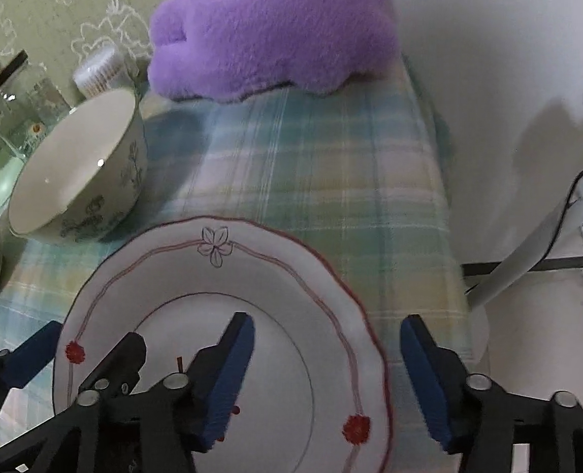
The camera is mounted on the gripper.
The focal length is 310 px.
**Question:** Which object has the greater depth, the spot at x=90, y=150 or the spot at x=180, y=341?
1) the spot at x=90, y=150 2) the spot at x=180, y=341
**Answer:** 1)

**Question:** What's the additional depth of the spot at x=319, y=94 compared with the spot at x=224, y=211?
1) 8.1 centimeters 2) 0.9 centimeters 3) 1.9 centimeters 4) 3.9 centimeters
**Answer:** 4)

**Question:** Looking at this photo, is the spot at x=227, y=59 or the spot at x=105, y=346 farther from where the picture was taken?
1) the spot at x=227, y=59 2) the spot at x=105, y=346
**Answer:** 1)

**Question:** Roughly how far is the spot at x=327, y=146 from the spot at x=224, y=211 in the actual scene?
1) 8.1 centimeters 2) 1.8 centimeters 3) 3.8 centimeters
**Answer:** 1)

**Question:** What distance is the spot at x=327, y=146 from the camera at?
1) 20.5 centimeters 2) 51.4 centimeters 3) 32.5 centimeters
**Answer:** 1)

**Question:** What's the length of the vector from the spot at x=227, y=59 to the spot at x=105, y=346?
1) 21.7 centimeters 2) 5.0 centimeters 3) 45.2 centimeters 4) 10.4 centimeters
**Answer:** 1)

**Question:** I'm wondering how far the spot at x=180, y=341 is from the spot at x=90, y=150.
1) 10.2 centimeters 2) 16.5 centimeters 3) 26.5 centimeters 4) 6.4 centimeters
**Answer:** 2)

